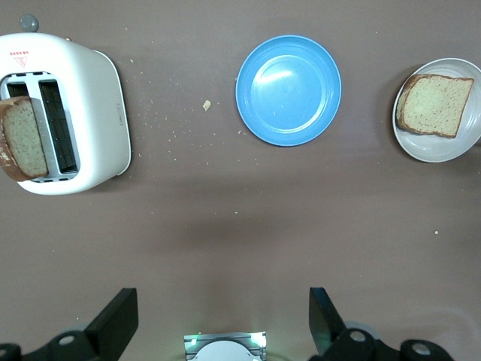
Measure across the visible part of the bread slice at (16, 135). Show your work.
Real size ≈ 10.1 cm
Edges: (7, 99), (27, 179)
Apparent size = √((27 - 7)² + (179 - 99)²) = 82 px
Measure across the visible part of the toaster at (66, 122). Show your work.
Real size ≈ 21.4 cm
Edges: (50, 35), (79, 191)
Apparent size = √((79 - 50)² + (191 - 35)²) = 159 px
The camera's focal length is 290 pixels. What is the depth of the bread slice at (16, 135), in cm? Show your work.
Distance from the camera = focal length × real size / apparent size = 290 × 10.1 / 82 = 35.7 cm
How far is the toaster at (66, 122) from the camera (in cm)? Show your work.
Distance from the camera = focal length × real size / apparent size = 290 × 21.4 / 159 = 39.0 cm
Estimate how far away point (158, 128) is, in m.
0.57
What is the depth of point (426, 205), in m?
0.64
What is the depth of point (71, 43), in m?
0.42
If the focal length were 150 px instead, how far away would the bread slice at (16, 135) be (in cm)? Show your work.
Distance from the camera = focal length × real size / apparent size = 150 × 10.1 / 82 = 18.5 cm
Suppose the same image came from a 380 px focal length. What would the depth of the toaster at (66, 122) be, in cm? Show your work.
Distance from the camera = focal length × real size / apparent size = 380 × 21.4 / 159 = 51.1 cm
